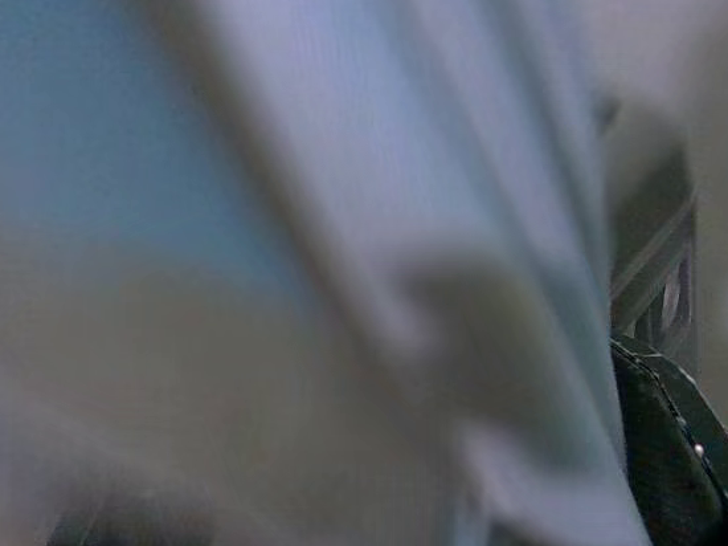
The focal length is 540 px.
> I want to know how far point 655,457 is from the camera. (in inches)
2.8 inches.
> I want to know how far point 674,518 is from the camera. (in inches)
2.6 inches.
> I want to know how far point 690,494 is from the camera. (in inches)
2.6 inches.
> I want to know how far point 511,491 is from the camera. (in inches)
2.9 inches.
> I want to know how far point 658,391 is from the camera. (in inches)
2.9 inches.
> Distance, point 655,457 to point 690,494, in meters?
0.006 meters.
